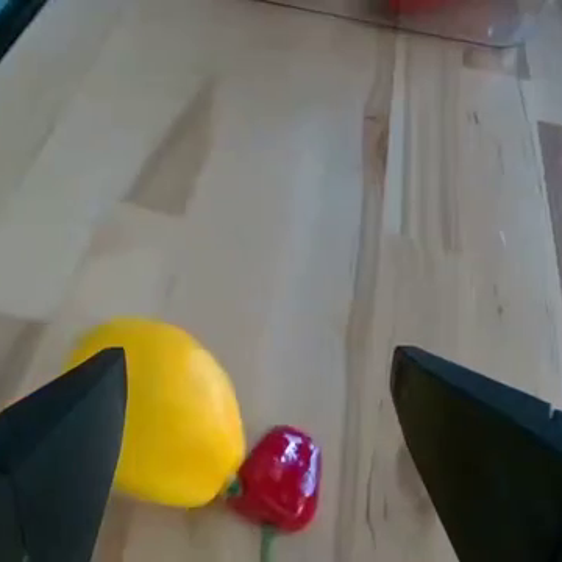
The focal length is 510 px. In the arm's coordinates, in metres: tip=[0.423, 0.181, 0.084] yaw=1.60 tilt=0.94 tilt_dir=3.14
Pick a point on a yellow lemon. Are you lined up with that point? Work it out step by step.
Yellow lemon: pixel (184, 439)
Going straight down, the gripper lands at: (243, 444)
Offset right in the picture ≈ -0.018 m
Offset up in the picture ≈ -0.001 m
Picture right, in the arm's axes = (cos(yaw), sin(yaw)) = (cos(1.60), sin(1.60)) = (-0.029, 1.000)
Picture up, in the arm's axes = (-sin(yaw), cos(yaw)) = (-1.000, -0.029)
Move = offset right × picture right + offset up × picture up = -0.018 × (-0.029, 1.000) + (-0.001) × (-1.000, -0.029) = (0.002, -0.018) m
New position = tip + move = (0.423, 0.181) + (0.002, -0.018) = (0.425, 0.163) m
Distance to move = √(0.002² + (-0.018)²) = 0.018 m
Lined up (within 0.02 m)? 0.018 < 0.02, so yes
